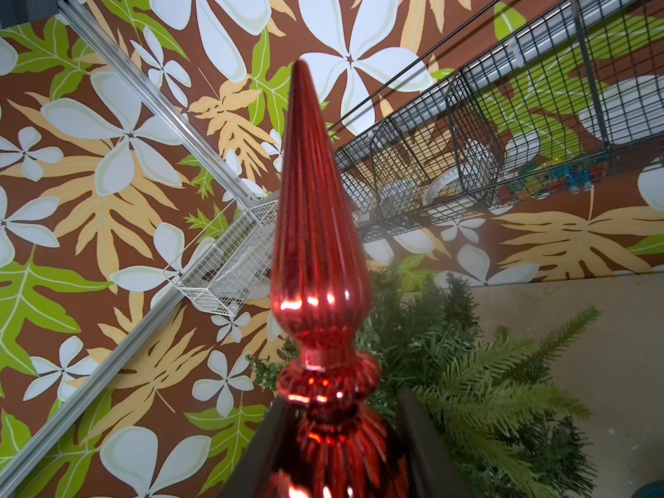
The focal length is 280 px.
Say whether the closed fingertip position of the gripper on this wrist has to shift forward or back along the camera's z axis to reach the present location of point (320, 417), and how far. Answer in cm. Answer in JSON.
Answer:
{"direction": "back", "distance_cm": 2.2}

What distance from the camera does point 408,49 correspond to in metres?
0.373

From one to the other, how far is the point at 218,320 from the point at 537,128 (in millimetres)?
731

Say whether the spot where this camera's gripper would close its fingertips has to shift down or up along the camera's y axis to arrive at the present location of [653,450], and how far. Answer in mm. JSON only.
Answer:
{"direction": "down", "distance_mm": 160}

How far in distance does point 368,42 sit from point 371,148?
14.1 centimetres

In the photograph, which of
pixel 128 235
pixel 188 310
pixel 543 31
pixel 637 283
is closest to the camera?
pixel 543 31

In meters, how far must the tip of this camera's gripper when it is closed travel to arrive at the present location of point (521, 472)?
0.150

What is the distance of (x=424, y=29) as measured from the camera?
13.85 inches

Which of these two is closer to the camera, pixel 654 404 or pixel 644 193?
pixel 654 404

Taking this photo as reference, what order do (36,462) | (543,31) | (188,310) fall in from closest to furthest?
(543,31)
(36,462)
(188,310)

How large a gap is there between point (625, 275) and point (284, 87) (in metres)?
0.641

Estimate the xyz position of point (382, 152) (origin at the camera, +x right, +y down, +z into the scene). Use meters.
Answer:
(0.091, -0.159, 0.492)

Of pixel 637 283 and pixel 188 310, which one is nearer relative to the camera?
pixel 637 283

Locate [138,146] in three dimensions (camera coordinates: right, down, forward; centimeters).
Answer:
(-44.4, -21.9, 65.8)

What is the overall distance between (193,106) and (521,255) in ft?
2.508

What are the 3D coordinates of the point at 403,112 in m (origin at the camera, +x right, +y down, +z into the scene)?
(0.104, -0.185, 0.403)

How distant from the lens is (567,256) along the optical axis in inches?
18.76

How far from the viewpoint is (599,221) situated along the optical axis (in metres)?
0.412

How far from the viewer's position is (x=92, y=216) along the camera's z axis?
58.4cm

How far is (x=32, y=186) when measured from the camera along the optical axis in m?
0.536

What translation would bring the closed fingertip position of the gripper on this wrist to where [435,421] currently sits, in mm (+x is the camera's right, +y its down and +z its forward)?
(75, 72, 115)

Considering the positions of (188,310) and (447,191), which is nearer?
(447,191)

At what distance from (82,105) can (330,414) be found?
81.2cm

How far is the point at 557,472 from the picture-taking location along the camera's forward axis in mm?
203

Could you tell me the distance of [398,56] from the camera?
38.5 centimetres

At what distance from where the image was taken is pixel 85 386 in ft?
1.691

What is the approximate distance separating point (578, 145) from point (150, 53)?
79.7 cm
